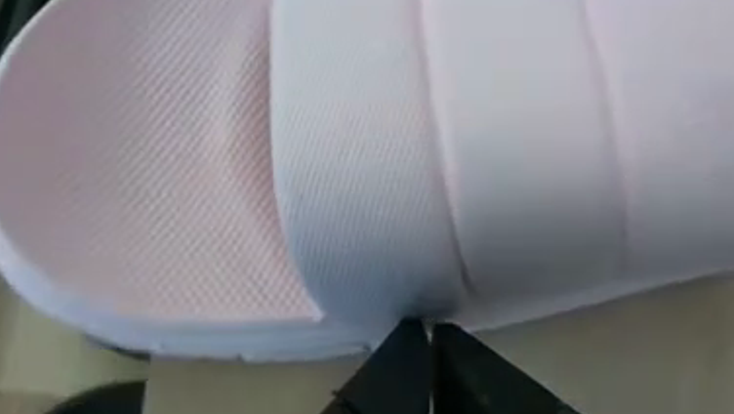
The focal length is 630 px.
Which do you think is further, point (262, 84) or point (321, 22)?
point (262, 84)

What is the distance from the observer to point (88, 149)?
0.489ft

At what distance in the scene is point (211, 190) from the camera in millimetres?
148

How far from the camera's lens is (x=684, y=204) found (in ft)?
0.36

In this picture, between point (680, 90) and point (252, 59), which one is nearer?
point (680, 90)

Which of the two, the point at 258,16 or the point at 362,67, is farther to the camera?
the point at 258,16

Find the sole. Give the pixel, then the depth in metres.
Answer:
[163,233], 0.143 metres

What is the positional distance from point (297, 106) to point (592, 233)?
57 mm

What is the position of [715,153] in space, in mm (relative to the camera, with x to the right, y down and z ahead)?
(61, -9, 110)

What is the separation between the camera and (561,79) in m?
0.11

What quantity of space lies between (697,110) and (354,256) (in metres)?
0.07

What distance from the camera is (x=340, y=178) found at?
0.11m

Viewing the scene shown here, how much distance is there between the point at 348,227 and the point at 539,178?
1.32 inches

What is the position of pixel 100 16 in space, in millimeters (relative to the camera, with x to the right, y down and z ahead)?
(-67, -48, 162)

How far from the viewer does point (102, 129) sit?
152mm

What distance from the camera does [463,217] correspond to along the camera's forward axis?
0.356 ft

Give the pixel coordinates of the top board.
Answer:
[680,370]

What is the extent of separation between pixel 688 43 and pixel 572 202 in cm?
3.6

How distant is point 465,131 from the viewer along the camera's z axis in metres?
0.11
